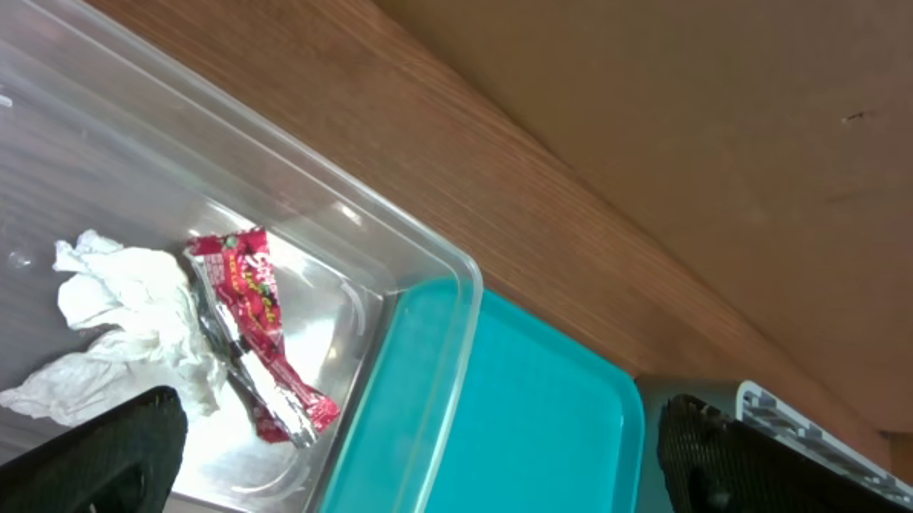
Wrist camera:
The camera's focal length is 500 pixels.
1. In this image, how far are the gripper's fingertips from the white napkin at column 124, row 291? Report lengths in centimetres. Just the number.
23.7
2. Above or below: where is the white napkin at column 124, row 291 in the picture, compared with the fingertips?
above
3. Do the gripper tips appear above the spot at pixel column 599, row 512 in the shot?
yes
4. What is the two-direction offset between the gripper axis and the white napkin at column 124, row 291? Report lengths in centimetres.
left: 16.2, then down: 7.2
